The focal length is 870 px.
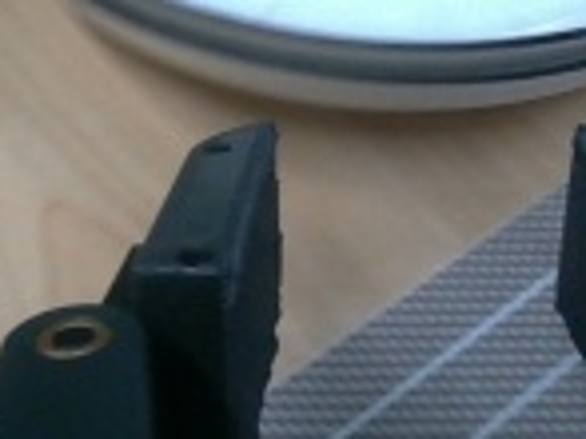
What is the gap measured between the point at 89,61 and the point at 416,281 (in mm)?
80

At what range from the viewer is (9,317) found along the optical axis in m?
0.146

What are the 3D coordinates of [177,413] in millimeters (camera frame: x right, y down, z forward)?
(-10, 17, 77)

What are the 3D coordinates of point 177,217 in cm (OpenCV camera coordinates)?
(-1.1, 0.0, 8.2)

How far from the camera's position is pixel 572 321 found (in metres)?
0.101

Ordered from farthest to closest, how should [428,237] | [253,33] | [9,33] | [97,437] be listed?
[9,33], [428,237], [253,33], [97,437]

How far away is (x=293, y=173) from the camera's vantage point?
160 millimetres

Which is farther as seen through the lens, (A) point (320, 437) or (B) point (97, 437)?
(A) point (320, 437)

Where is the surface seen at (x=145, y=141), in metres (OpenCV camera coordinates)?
(-0.028, -0.015, 0.164)

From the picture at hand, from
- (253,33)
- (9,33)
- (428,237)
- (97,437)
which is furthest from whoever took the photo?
(9,33)

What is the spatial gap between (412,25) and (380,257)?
47mm

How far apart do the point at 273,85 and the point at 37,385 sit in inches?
3.28

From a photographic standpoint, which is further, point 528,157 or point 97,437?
point 528,157

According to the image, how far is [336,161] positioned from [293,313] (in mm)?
32

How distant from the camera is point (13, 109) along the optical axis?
0.556 ft

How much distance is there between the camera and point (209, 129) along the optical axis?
0.543 ft

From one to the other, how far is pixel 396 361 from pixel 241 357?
6.3 cm

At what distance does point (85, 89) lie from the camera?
0.563ft

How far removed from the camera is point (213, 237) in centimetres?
7.9

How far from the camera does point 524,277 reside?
0.480 feet

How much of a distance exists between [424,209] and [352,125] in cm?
2.3

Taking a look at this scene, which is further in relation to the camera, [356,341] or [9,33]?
[9,33]

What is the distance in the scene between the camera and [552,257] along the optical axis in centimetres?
14.8
